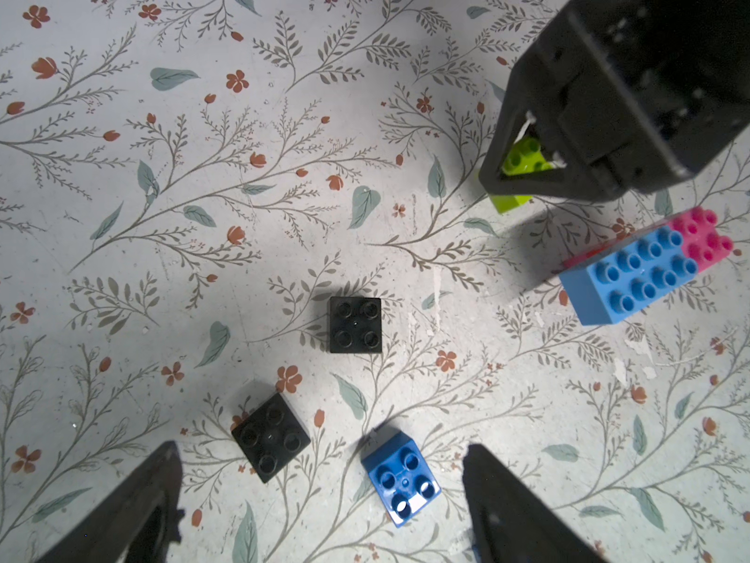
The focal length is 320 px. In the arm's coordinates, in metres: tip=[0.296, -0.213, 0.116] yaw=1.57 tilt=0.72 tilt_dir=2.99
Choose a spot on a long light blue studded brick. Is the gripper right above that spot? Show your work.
Long light blue studded brick: pixel (626, 277)
Going straight down, the gripper lands at: (309, 412)
Offset right in the picture: about 0.168 m
Offset up in the picture: about 0.070 m
Picture right, in the arm's axes = (cos(yaw), sin(yaw)) = (cos(1.57), sin(1.57)) = (0.001, 1.000)
Picture up, in the arm's axes = (-sin(yaw), cos(yaw)) = (-1.000, 0.001)
Move = offset right * picture right + offset up * picture up = 0.168 * (0.001, 1.000) + 0.070 * (-1.000, 0.001) = (-0.070, 0.168) m
New position = tip + move = (0.296, -0.213) + (-0.070, 0.168) = (0.226, -0.045) m
Distance to move = sqrt((-0.070)^2 + 0.168^2) = 0.182 m
Lined up (within 0.02 m)? 0.182 >= 0.02, so no
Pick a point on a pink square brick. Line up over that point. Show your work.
Pink square brick: pixel (705, 238)
Going straight down, the gripper lands at: (309, 412)
Offset right in the picture: about 0.225 m
Offset up in the picture: about 0.093 m
Picture right, in the arm's axes = (cos(yaw), sin(yaw)) = (cos(1.57), sin(1.57)) = (0.001, 1.000)
Picture up, in the arm's axes = (-sin(yaw), cos(yaw)) = (-1.000, 0.001)
Move = offset right * picture right + offset up * picture up = 0.225 * (0.001, 1.000) + 0.093 * (-1.000, 0.001) = (-0.093, 0.225) m
New position = tip + move = (0.296, -0.213) + (-0.093, 0.225) = (0.203, 0.012) m
Distance to move = sqrt((-0.093)^2 + 0.225^2) = 0.243 m
Lined up to begin with (within 0.02 m)? 0.243 >= 0.02, so no
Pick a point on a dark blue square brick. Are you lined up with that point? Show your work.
Dark blue square brick: pixel (401, 477)
Going straight down, the gripper lands at: (309, 412)
Offset right in the picture: about 0.050 m
Offset up in the picture: about -0.030 m
Picture right, in the arm's axes = (cos(yaw), sin(yaw)) = (cos(1.57), sin(1.57)) = (0.001, 1.000)
Picture up, in the arm's axes = (-sin(yaw), cos(yaw)) = (-1.000, 0.001)
Move = offset right * picture right + offset up * picture up = 0.050 * (0.001, 1.000) + (-0.030) * (-1.000, 0.001) = (0.030, 0.050) m
New position = tip + move = (0.296, -0.213) + (0.030, 0.050) = (0.326, -0.163) m
Distance to move = sqrt(0.030^2 + 0.050^2) = 0.058 m
Lined up (within 0.02 m)? 0.058 >= 0.02, so no
